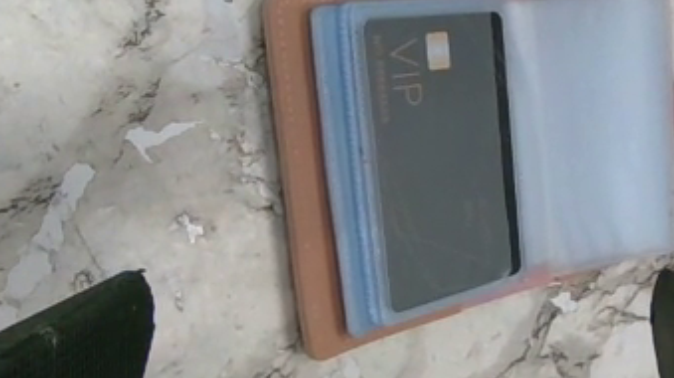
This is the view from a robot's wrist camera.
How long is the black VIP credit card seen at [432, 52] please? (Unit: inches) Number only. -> 3.3
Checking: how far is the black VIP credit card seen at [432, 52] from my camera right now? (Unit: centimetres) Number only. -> 25.9
